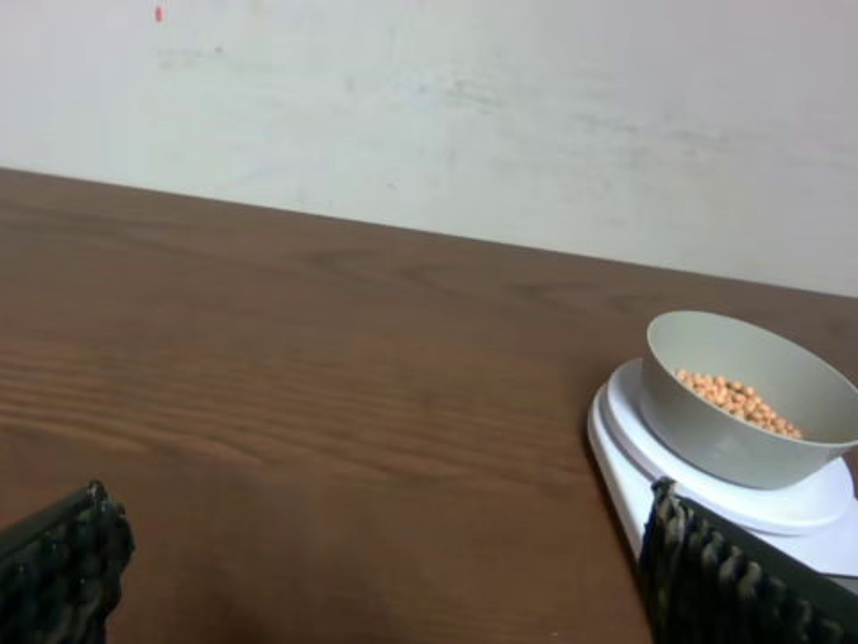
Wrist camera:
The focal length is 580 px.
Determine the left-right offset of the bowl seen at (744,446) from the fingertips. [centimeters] Centering the tool tip on the bowl seen at (744,446) calls for a sideways translation of 17.7 centimeters right.
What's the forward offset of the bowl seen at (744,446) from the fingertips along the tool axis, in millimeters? Moving straight along its axis, the tool tip reaches the level of the bowl seen at (744,446) after 160 millimeters.
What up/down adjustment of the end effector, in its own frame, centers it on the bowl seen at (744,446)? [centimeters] The up/down offset of the bowl seen at (744,446) from the tool axis, in the tool frame, is 11.0 centimeters down.
